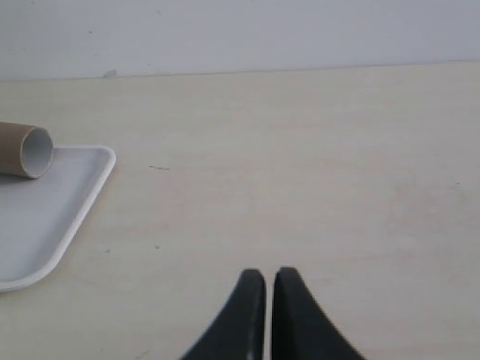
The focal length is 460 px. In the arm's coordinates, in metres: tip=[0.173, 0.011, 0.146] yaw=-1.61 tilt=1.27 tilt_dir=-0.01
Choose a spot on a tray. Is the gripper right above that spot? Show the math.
Tray: at (31, 220)
Going straight down, the gripper lands: below the image
Error right in the image ≈ -0.225 m
Error up in the image ≈ 0.229 m
Image right, in the arm's axes = (cos(yaw), sin(yaw)) = (cos(-1.61), sin(-1.61)) = (-0.039, -0.999)
Image up, in the arm's axes = (-sin(yaw), cos(yaw)) = (0.999, -0.039)
Move = error right · image right + error up · image up = -0.225 · (-0.039, -0.999) + 0.229 · (0.999, -0.039) = (0.238, 0.216) m
Goal = tip + move = (0.173, 0.011) + (0.238, 0.216) = (0.411, 0.227) m
Distance to move = √(0.238² + 0.216²) = 0.321 m
Lined up (within 0.02 m)? 0.321 ≥ 0.02, so no
